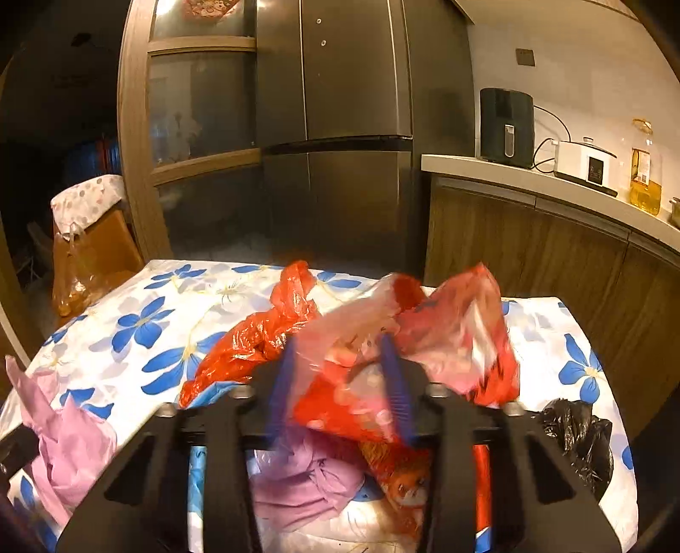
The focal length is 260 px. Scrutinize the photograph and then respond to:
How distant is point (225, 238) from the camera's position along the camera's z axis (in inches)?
44.81

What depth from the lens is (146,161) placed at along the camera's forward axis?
73.9 cm

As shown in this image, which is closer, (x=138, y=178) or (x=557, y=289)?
(x=557, y=289)

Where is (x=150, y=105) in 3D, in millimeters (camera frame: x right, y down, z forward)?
(-744, -683, 664)

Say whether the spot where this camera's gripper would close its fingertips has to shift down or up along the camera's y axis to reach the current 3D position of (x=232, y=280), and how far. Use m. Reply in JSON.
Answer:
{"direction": "up", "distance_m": 0.033}

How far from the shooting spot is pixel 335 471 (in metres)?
0.110

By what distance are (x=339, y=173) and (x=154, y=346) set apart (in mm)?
705

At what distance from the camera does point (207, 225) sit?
3.446 feet

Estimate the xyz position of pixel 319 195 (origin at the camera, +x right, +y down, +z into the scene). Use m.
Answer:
(-0.064, -0.286, 0.871)

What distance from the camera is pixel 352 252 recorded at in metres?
0.869

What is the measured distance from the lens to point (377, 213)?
2.411 ft

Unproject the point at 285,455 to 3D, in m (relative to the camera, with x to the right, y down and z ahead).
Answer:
(-0.028, 0.095, 0.117)

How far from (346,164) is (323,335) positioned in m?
0.732

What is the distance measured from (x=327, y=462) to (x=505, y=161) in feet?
3.211

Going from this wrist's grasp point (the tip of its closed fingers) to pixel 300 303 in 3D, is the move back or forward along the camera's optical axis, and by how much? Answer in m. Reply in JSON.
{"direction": "forward", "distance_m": 0.057}

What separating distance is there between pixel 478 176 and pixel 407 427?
0.696 m

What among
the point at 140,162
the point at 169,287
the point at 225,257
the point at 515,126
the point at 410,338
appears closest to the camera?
the point at 410,338

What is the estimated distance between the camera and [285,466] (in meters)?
0.113

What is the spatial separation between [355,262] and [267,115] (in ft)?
2.364

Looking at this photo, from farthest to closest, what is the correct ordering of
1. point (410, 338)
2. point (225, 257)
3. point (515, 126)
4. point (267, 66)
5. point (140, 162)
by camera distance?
1. point (225, 257)
2. point (267, 66)
3. point (140, 162)
4. point (515, 126)
5. point (410, 338)

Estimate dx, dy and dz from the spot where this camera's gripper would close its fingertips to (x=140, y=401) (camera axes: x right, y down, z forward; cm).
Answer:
(-17.4, 7.1, 3.3)

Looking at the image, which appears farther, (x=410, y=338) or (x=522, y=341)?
(x=522, y=341)

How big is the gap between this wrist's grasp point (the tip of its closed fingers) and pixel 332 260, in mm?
833

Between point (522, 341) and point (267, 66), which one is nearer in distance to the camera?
point (522, 341)

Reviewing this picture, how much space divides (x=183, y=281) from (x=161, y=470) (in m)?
0.375

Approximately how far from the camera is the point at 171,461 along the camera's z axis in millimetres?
45

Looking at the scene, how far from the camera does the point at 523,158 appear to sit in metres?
0.689
